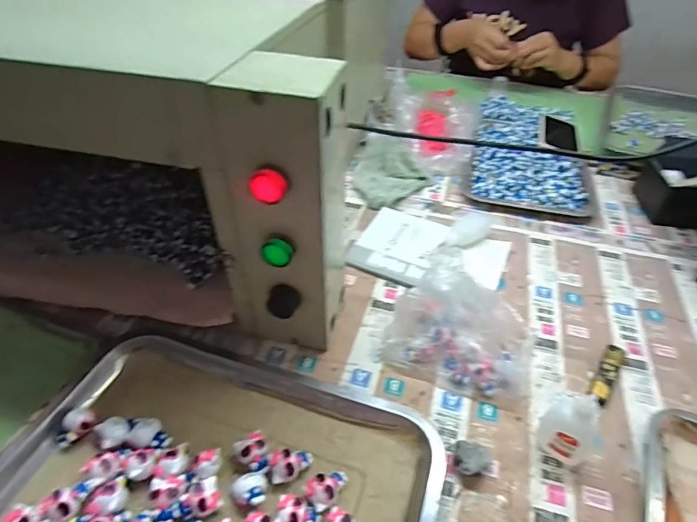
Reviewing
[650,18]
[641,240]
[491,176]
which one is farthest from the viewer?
[650,18]

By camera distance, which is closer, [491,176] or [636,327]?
[636,327]

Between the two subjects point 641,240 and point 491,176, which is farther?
point 491,176

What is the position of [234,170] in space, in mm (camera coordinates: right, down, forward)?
(-89, -72, 344)

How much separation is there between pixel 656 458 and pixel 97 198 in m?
0.719

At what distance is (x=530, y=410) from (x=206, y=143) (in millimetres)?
386

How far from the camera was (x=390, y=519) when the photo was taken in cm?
34.9

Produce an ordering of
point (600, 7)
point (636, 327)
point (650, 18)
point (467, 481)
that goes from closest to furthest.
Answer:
point (467, 481)
point (636, 327)
point (600, 7)
point (650, 18)

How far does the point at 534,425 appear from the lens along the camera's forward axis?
1.350 feet

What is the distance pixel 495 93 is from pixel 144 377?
888mm

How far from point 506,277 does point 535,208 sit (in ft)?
0.521

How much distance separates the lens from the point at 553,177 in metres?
0.693

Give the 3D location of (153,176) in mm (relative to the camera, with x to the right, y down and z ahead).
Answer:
(-265, -116, 603)

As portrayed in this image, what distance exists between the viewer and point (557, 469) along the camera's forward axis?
38.3 cm

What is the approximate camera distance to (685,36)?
5.414 ft

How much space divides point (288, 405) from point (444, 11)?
1.059 m

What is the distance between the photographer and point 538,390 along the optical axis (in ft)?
1.437

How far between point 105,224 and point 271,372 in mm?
324

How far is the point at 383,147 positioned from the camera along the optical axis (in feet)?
2.446

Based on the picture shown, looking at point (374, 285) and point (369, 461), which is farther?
point (374, 285)

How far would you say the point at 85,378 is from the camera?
424mm

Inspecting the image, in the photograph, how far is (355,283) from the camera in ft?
1.805

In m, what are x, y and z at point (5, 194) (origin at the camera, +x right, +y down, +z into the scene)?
(-0.494, -0.097, 0.645)
